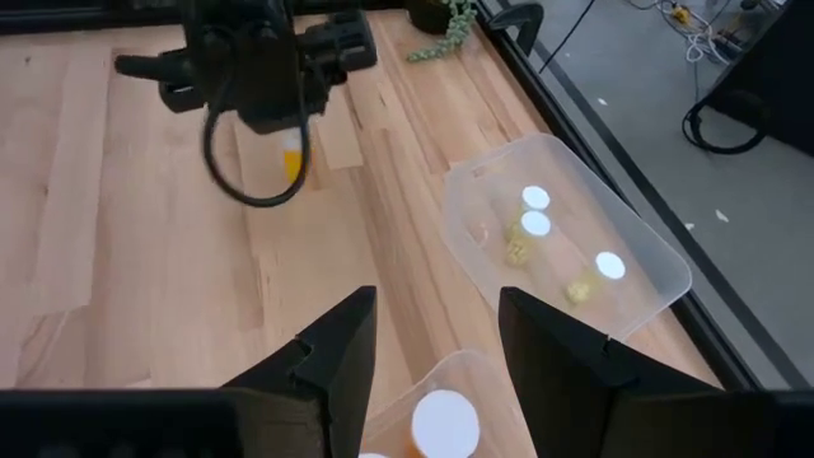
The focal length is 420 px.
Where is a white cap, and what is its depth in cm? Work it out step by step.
Location: (445, 415)
Edges: (412, 423), (478, 423)
Span in pixels = 478 - 412 = 66 px
Physical span: about 4.3 cm
Depth = focal length * physical span / span in pixels = 420 * 4.3 / 66 = 27.4 cm
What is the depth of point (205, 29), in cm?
21.3
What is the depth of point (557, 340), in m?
0.075
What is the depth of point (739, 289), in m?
1.482
